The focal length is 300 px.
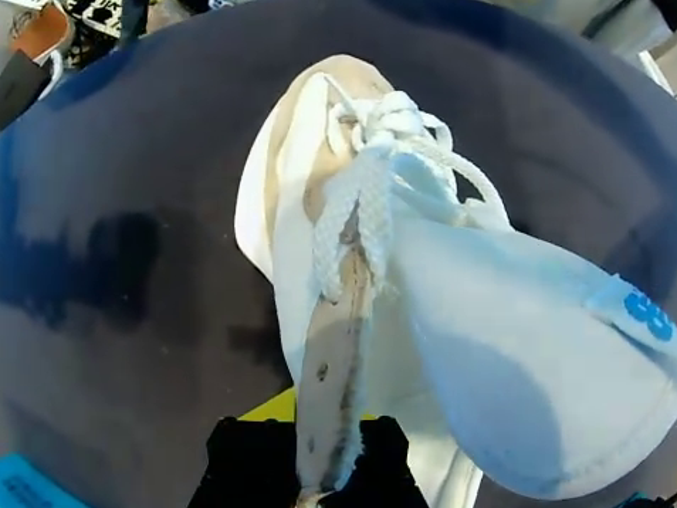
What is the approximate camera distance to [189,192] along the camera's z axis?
0.216m

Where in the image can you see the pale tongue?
[540, 352]

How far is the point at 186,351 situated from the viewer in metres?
0.208

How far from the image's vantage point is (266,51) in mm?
221

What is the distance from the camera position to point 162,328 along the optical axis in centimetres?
21.0

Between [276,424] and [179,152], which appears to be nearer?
[276,424]

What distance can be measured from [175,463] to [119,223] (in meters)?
0.234

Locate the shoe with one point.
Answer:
(327, 295)

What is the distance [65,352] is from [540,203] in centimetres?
48.5

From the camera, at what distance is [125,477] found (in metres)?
0.201

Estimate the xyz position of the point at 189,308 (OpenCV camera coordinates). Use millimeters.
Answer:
(-115, 42, 210)

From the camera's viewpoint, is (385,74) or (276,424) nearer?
(276,424)

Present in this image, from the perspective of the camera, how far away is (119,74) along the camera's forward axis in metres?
0.233

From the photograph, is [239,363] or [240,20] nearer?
[239,363]

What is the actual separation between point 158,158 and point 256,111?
96 millimetres

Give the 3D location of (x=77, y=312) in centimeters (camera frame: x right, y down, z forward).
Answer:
(-26.6, 5.6, 21.7)

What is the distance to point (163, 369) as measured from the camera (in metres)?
0.208

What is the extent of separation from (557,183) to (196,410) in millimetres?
358

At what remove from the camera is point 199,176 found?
216mm
